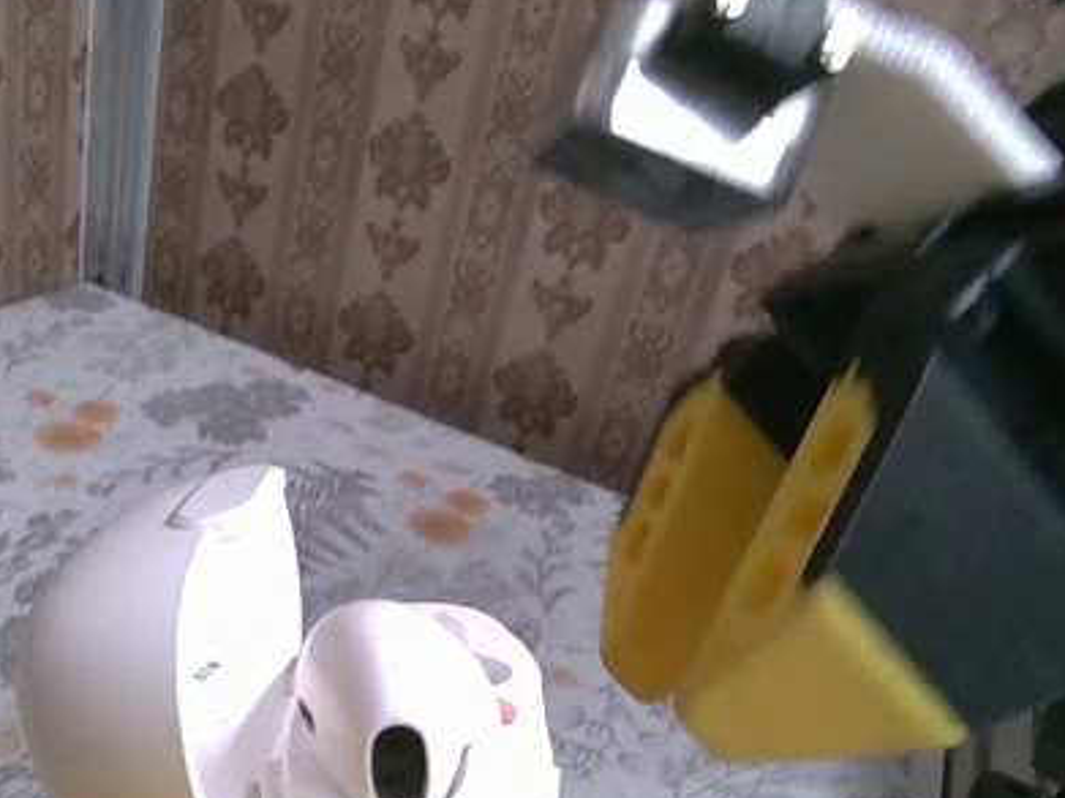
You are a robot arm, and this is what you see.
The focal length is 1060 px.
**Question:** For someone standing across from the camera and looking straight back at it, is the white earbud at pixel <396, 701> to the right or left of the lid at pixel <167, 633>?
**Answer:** Left.

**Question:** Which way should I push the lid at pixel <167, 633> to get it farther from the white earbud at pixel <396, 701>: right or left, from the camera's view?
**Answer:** Left.

